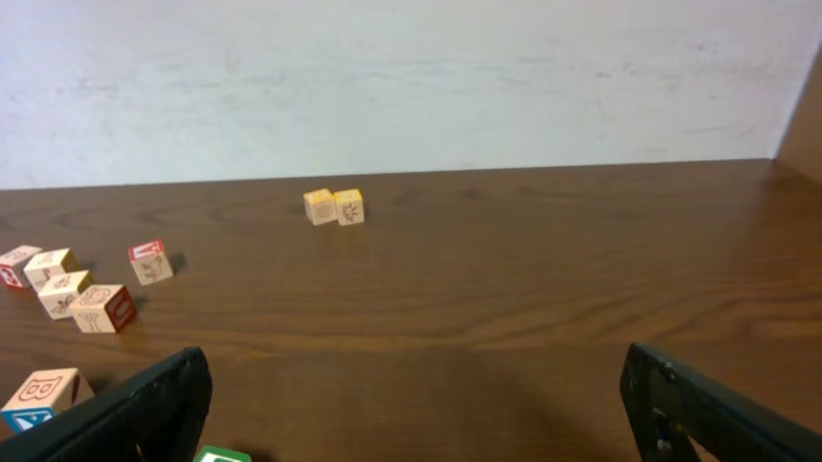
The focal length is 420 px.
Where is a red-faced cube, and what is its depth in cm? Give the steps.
Pixel: (104, 309)
Opposite edges: (102, 285), (102, 331)
Size in pixels = 331 − 285 = 46 px
Real size ≈ 3.9 cm
Distance from the camera = focal length × real size / size in pixels = 420 × 3.9 / 46 = 35.6 cm
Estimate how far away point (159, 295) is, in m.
0.39
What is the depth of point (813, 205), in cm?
48.8
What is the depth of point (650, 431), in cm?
8.5
